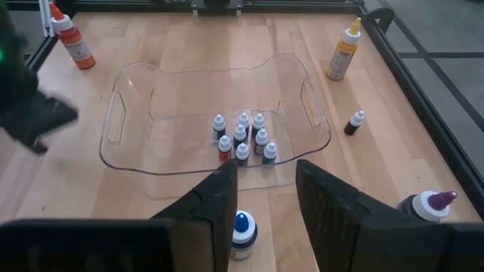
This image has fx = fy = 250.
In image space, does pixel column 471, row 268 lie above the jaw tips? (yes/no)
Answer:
no
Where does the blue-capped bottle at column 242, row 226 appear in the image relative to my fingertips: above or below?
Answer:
below
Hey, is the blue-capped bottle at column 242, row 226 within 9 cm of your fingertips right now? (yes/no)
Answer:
no
